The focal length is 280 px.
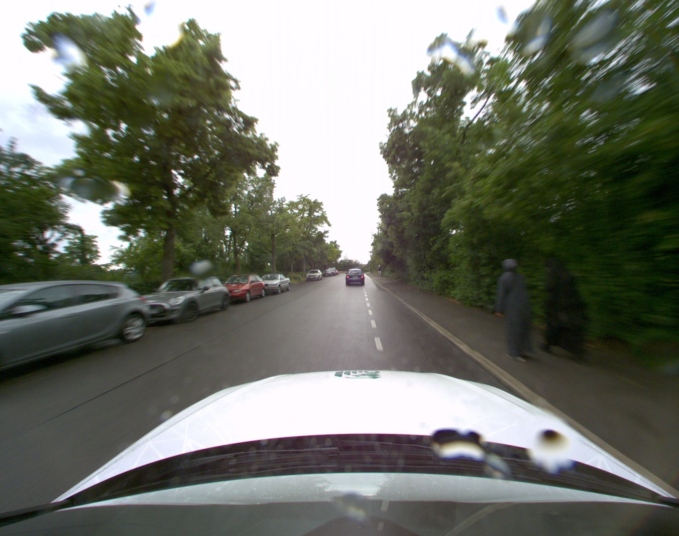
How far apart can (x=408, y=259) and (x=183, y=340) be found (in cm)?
1544

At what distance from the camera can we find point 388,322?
7602 millimetres

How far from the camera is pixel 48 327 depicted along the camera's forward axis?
4.94m

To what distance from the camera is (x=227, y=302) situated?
1165 cm

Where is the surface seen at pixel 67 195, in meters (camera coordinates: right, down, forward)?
(-11.59, -3.06, 12.44)

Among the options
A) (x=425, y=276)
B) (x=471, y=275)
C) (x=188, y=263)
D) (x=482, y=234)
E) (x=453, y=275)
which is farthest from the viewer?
(x=188, y=263)

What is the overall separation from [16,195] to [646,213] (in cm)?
1766

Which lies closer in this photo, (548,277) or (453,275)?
(548,277)

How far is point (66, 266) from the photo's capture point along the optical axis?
14368mm

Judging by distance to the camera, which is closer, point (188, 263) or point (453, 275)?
point (453, 275)

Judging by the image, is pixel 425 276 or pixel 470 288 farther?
pixel 425 276

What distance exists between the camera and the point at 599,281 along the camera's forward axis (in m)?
4.45

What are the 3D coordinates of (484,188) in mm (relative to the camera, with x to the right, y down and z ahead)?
(2806, -1519, 5153)

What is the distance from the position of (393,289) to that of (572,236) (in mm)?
13207

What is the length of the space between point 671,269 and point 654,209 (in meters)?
0.96

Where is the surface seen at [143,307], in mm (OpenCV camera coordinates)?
(-4678, 947, 6910)

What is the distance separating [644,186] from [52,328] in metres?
8.87

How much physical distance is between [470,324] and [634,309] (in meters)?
3.01

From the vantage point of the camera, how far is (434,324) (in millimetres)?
6937

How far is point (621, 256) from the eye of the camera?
3.78 m

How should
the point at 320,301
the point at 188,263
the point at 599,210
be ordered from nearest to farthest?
1. the point at 599,210
2. the point at 320,301
3. the point at 188,263

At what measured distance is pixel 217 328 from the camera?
25.2 ft

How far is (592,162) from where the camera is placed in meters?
3.59
